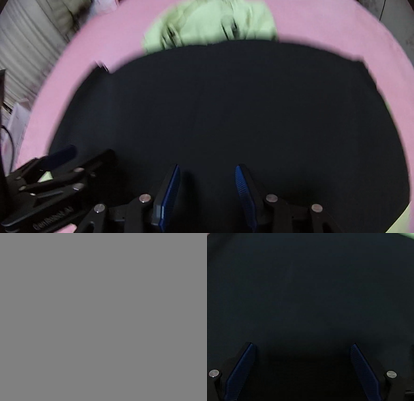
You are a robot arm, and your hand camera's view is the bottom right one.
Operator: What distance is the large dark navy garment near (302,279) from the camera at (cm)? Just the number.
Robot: 14.8
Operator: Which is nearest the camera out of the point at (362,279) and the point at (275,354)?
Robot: point at (275,354)
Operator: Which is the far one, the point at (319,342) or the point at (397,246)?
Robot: point at (397,246)
